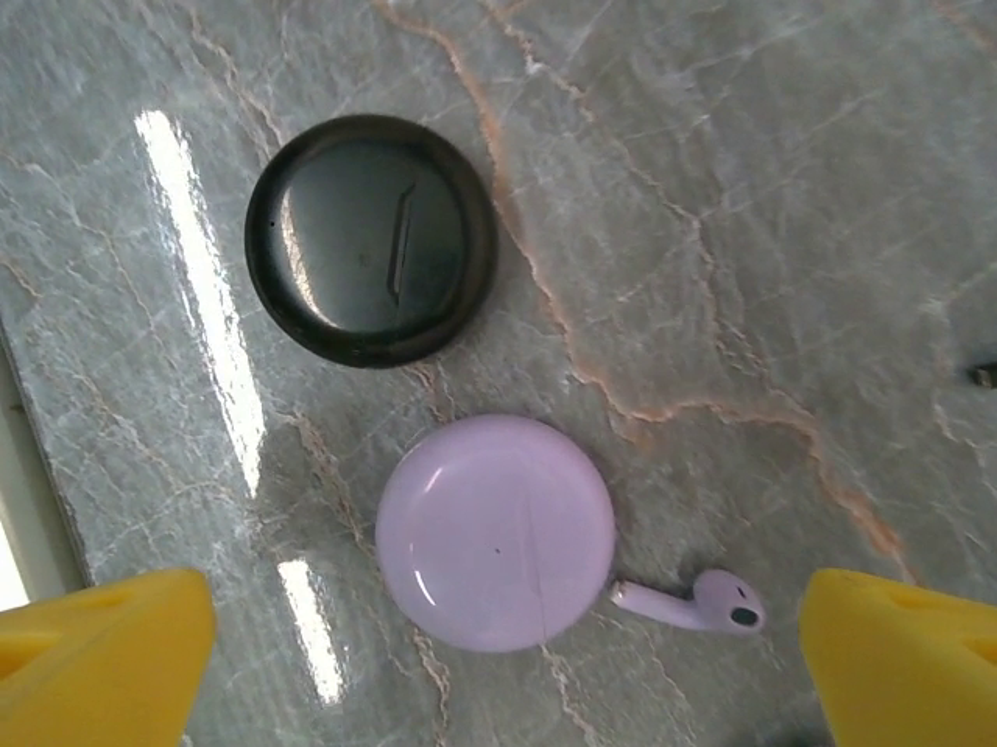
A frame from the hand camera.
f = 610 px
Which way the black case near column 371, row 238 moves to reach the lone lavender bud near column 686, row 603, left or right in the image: right.
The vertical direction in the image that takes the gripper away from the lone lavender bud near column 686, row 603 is up.
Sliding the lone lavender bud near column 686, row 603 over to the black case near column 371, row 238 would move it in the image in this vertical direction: up.
